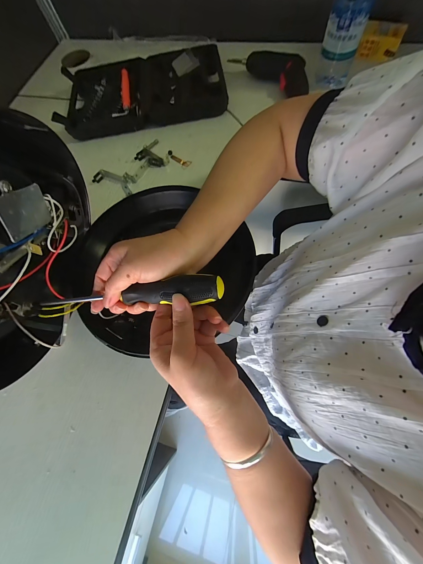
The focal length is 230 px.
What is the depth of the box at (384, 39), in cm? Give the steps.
Edges: (388, 21), (374, 62)
Actual size ≈ 8.6 cm
Size in the image = √((388 − 374)² + (62 − 21)²) = 43 px
Distance = focal length × actual size ÷ size in the image = 230 × 8.6 ÷ 43 = 46.0 cm
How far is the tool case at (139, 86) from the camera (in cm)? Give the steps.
Edges: (51, 118), (227, 90)
Actual size ≈ 37.8 cm
Size in the image = √((227 − 51)² + (118 − 90)²) = 178 px
Distance = focal length × actual size ÷ size in the image = 230 × 37.8 ÷ 178 = 48.8 cm
